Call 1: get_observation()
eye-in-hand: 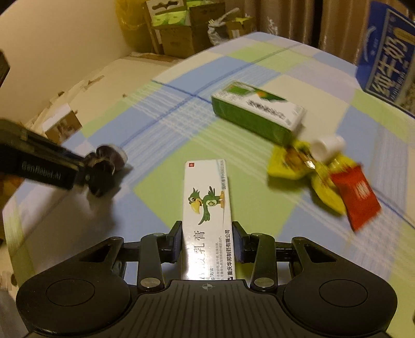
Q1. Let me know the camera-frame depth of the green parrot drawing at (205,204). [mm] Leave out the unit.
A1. 143

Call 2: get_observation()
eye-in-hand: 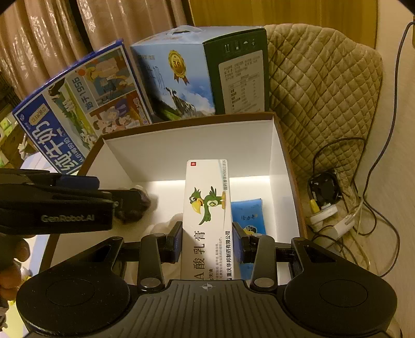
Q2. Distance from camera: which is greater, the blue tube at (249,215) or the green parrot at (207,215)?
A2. blue tube

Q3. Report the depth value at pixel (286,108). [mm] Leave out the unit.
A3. 406

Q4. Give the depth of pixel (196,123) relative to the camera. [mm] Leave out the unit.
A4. 236

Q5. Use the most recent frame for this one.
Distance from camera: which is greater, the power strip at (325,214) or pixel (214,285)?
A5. power strip at (325,214)

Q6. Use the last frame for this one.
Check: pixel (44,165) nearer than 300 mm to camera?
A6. No.

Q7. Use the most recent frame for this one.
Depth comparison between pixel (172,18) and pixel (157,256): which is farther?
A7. pixel (172,18)

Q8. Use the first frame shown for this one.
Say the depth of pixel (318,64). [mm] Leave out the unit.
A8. 353

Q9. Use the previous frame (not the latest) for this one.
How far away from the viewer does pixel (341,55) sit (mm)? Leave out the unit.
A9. 910

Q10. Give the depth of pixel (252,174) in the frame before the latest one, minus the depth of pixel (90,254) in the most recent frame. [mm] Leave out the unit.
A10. 132

